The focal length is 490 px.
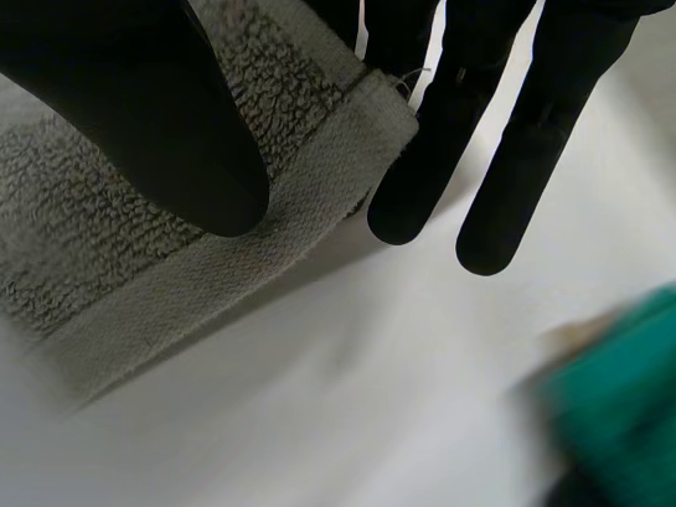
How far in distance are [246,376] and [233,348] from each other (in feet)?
0.042

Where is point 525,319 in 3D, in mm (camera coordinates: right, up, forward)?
(116, -41, 303)

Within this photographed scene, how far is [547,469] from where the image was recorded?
0.274 metres

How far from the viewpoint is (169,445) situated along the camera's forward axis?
190 mm

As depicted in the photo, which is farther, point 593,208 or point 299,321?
point 593,208

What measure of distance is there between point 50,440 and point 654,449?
24.9 cm

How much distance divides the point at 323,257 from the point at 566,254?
0.207 meters

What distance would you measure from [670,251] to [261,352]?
45.4 cm

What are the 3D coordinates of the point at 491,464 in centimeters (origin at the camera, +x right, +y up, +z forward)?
(8.1, -11.1, 25.6)

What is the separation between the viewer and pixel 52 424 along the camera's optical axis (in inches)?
6.95

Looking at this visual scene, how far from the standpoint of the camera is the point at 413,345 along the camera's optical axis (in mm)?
254

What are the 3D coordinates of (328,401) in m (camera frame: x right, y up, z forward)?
(-0.005, -0.068, 0.224)

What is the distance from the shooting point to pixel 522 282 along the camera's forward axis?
314 mm

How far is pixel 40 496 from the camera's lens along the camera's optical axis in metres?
0.168

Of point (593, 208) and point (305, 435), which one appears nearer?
point (305, 435)

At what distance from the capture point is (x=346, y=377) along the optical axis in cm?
23.1

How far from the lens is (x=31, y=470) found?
0.169 meters

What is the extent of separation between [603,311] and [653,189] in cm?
24.3

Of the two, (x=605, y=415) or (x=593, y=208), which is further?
(x=593, y=208)

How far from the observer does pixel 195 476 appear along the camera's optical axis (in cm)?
19.1

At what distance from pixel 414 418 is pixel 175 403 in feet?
0.379

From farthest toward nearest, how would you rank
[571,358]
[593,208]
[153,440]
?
[593,208], [571,358], [153,440]

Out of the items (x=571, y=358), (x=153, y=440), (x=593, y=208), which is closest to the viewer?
(x=153, y=440)
